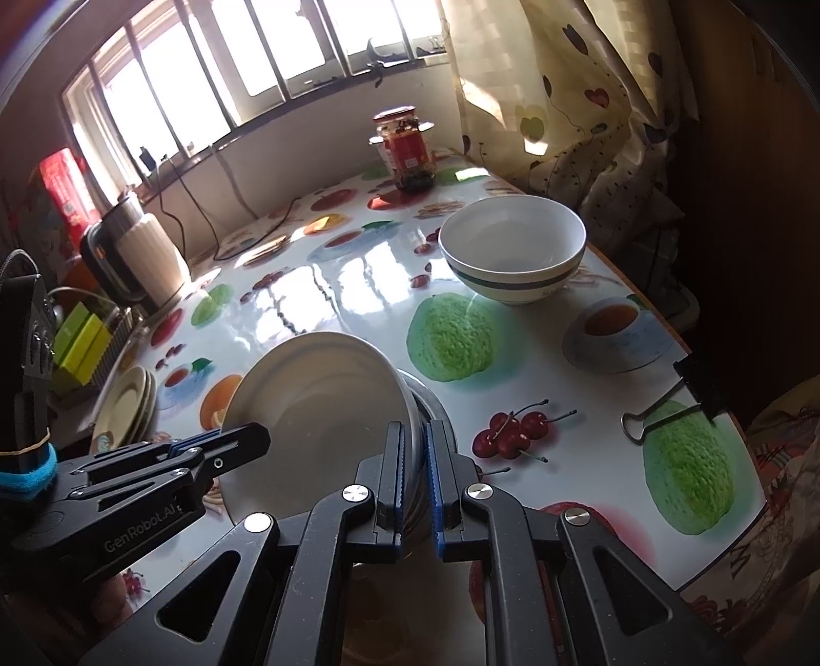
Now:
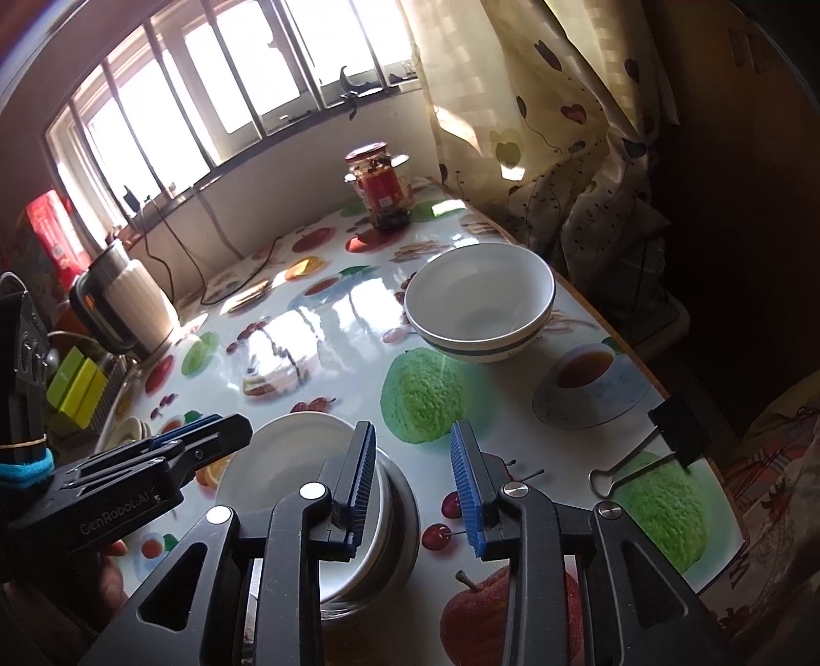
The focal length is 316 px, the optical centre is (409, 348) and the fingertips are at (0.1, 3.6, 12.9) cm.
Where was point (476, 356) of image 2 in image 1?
[511, 290]
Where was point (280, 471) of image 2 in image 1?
[293, 402]
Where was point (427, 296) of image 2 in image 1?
[459, 238]
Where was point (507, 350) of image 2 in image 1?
[541, 286]
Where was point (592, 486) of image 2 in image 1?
[625, 429]
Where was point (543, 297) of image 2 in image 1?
[575, 242]
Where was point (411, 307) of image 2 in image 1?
[446, 244]
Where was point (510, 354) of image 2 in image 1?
[543, 293]
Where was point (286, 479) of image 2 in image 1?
[300, 410]
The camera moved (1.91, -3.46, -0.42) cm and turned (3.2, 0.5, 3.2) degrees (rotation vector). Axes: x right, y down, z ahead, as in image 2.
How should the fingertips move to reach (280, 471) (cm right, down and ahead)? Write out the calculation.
In image 1: (293, 402)
Lens distortion: too large to triangulate
Depth ≈ 16.8 cm
Right of the camera ≈ -7.8 cm
Down from the camera ≈ 7.4 cm
From the fingertips = (right, down, depth) − fingertips = (-7.8, 7.4, 16.8) − (0.1, 3.6, 12.9) = (-7.9, 3.8, 3.9) cm
Would the fingertips close on that exact spot? no
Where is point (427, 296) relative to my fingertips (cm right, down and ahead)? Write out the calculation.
In image 1: (459, 238)
Lens distortion: too large to triangulate
Depth ≈ 24.7 cm
Right of the camera = (x − centre x) × depth / focal length = (427 − 409) × 24.7 / 316 = 1.4 cm
Down from the camera = (y − centre y) × depth / focal length = (296 − 348) × 24.7 / 316 = -4.1 cm
From the fingertips = (right, down, depth) − fingertips = (1.4, -4.1, 24.7) − (0.1, 3.6, 12.9) = (1.3, -7.7, 11.8) cm
Would the fingertips close on that exact spot? no
